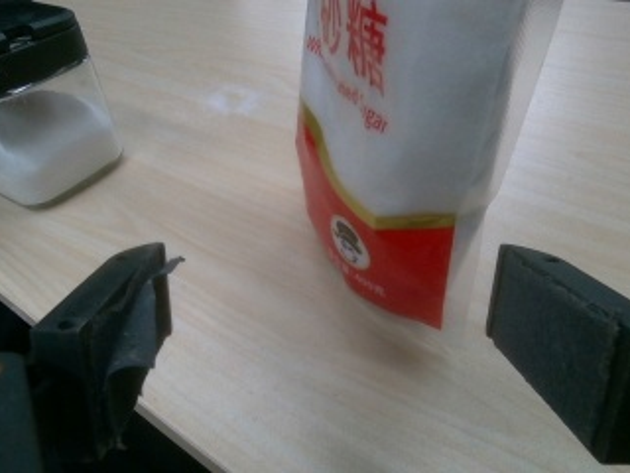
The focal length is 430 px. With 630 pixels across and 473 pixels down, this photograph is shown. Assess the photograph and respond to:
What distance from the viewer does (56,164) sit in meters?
0.227

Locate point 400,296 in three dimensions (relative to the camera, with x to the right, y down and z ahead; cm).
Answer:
(3.1, 2.2, 15.9)

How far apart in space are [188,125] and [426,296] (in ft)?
0.727

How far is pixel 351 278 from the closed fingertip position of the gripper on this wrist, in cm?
6.5

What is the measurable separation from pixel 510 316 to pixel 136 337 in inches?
2.92

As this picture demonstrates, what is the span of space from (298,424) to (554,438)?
0.085 meters

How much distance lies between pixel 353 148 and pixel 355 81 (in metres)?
0.021

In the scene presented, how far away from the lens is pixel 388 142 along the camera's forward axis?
0.121 meters

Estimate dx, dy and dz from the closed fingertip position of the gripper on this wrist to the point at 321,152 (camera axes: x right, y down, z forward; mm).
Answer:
(1, -38, 50)

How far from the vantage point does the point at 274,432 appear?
14.7 centimetres

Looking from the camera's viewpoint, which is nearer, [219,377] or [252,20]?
[219,377]

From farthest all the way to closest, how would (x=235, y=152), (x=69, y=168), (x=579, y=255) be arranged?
(x=235, y=152) → (x=69, y=168) → (x=579, y=255)

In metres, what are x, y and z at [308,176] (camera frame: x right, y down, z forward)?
(-0.003, -0.026, 0.183)

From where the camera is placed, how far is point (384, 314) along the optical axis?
0.598 ft

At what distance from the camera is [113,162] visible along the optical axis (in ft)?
0.861

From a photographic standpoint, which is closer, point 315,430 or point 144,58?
point 315,430

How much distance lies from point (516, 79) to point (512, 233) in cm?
13.4

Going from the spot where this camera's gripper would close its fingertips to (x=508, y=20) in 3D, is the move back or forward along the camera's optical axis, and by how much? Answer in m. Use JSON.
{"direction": "back", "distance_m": 0.025}

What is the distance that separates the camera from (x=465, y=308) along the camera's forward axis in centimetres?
18.4

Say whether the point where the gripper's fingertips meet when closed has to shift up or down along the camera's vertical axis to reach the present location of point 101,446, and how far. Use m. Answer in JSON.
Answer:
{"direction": "down", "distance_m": 0.025}

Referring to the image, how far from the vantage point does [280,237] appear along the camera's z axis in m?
0.217

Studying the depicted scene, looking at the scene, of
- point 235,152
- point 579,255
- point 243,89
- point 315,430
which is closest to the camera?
point 315,430

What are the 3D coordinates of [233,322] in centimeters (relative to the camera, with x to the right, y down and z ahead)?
(-3.5, 3.6, 18.0)

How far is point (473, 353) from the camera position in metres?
0.169

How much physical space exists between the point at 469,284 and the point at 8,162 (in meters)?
0.237

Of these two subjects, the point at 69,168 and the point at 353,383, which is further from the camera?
the point at 69,168

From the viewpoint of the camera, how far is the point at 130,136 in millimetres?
290
